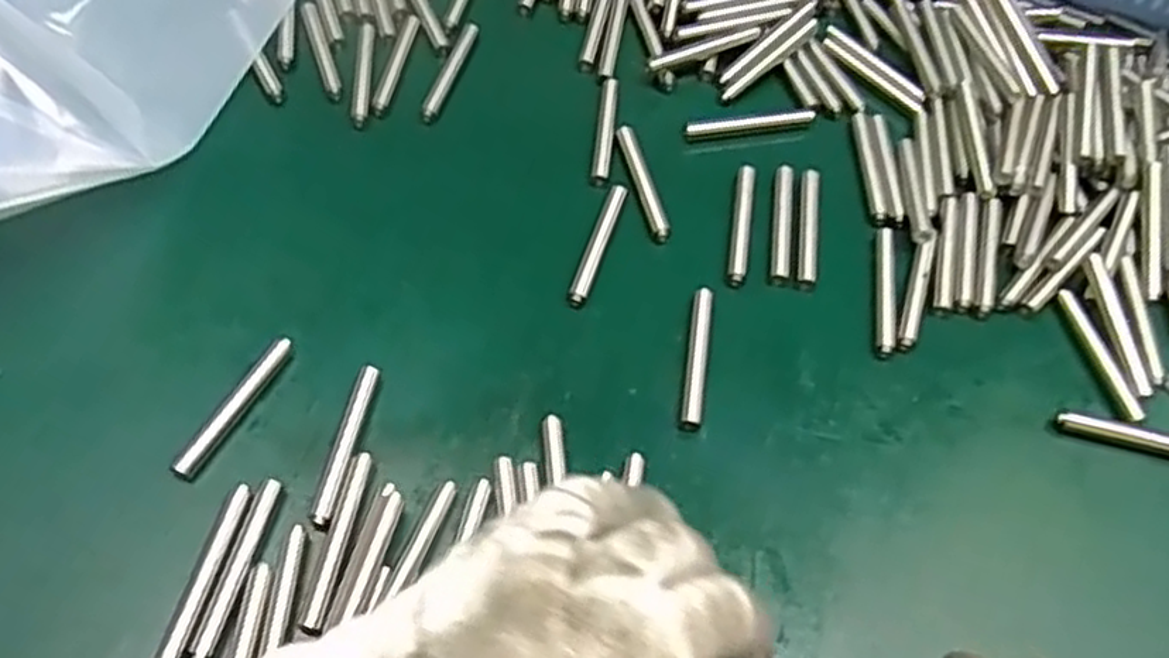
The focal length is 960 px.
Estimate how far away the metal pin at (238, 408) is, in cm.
33.1
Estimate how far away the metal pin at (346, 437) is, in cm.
32.4
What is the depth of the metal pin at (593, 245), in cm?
37.9
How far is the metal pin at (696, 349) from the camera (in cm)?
35.2
